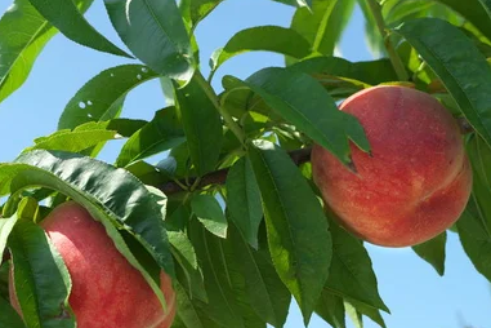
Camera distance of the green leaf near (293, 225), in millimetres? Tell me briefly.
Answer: Close to 584 mm.
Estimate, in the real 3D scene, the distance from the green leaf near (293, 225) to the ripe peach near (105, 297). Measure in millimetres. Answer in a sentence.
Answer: The distance is about 90 mm.
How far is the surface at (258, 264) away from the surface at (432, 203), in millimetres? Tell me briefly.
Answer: Estimated: 88 mm.
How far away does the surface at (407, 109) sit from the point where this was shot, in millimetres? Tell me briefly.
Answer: Somewhere near 613 mm.
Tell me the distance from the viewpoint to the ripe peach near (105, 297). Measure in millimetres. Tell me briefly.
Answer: Close to 571 mm.
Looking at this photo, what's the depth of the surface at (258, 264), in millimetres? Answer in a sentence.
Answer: It's roughly 624 mm from the lens.
